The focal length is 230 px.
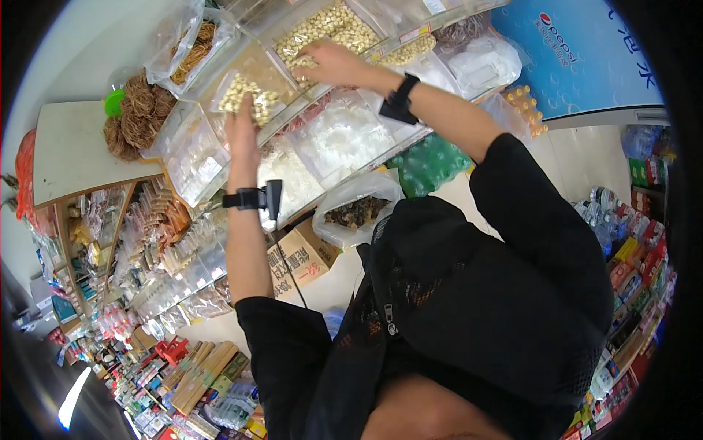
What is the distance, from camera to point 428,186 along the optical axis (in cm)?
83.3

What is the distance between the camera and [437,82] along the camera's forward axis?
626mm

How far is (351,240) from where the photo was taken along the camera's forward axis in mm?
776

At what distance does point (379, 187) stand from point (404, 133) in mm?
195

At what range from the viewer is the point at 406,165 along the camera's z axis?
0.827 meters

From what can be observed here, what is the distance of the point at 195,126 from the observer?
1.594ft

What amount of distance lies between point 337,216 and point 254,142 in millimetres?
551

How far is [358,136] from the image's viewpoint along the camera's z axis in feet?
2.305

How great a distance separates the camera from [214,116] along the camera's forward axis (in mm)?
467

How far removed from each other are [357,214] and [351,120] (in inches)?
13.15

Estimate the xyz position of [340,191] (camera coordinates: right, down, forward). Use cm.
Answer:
(0.5, -8.3, 75.1)

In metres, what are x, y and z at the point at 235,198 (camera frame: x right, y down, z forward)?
(-0.167, -0.028, 0.338)

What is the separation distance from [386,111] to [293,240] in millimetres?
540

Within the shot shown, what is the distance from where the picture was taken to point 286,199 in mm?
781

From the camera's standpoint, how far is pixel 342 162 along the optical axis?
0.729 meters

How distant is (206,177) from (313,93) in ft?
1.170

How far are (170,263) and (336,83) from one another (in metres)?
1.071

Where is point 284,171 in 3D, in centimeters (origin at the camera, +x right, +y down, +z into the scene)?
(-19.6, -16.3, 79.4)
